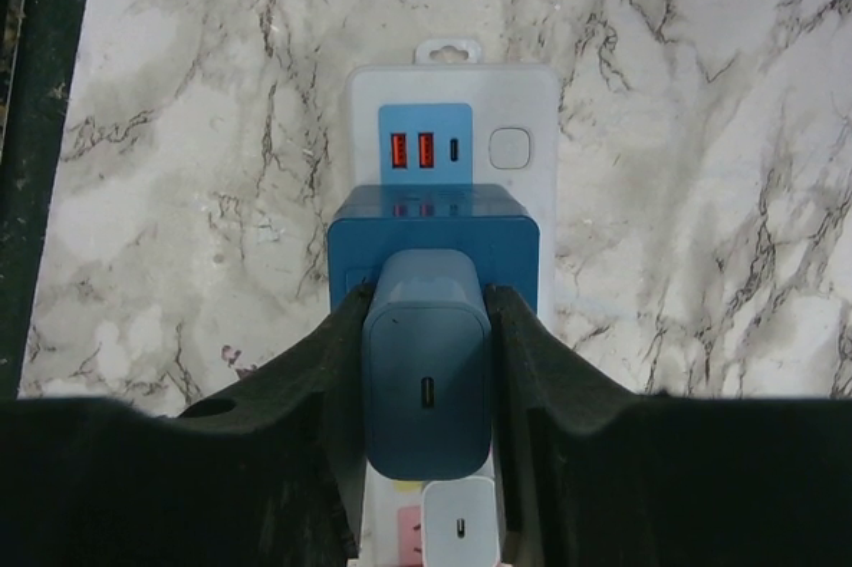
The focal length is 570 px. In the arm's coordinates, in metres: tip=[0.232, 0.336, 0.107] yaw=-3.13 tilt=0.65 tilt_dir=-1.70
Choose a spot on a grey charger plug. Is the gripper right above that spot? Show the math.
Grey charger plug: at (426, 326)
Where the gripper would land: (442, 300)
Offset right in the image ~ -0.006 m
Offset up in the image ~ 0.009 m (measured in the arm's xy plane; from this camera angle, the point appears below the landing spot)
Image right, in the arm's axes = (cos(yaw), sin(yaw)) = (cos(-3.13), sin(-3.13)) = (-1.000, -0.012)
Image up, in the arm's axes = (-sin(yaw), cos(yaw)) = (0.012, -1.000)
Move = offset right * image right + offset up * image up = -0.006 * (-1.000, -0.012) + 0.009 * (0.012, -1.000) = (0.006, -0.009) m
Goal = tip + move = (0.232, 0.336) + (0.006, -0.009) = (0.238, 0.327) m
Length of the move = sqrt(0.006**2 + (-0.009)**2) = 0.011 m
Lined up (within 0.02 m)? 0.011 < 0.02, so yes
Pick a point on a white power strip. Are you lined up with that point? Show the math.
White power strip: at (512, 99)
Where the gripper would land: (442, 300)
Offset right in the image ~ 0.031 m
Offset up in the image ~ 0.052 m
Image right, in the arm's axes = (cos(yaw), sin(yaw)) = (cos(-3.13), sin(-3.13)) = (-1.000, -0.012)
Image up, in the arm's axes = (-sin(yaw), cos(yaw)) = (0.012, -1.000)
Move = offset right * image right + offset up * image up = 0.031 * (-1.000, -0.012) + 0.052 * (0.012, -1.000) = (-0.030, -0.052) m
Goal = tip + move = (0.232, 0.336) + (-0.030, -0.052) = (0.202, 0.284) m
Length of the move = sqrt((-0.030)**2 + (-0.052)**2) = 0.060 m
Lined up (within 0.02 m)? 0.060 >= 0.02, so no
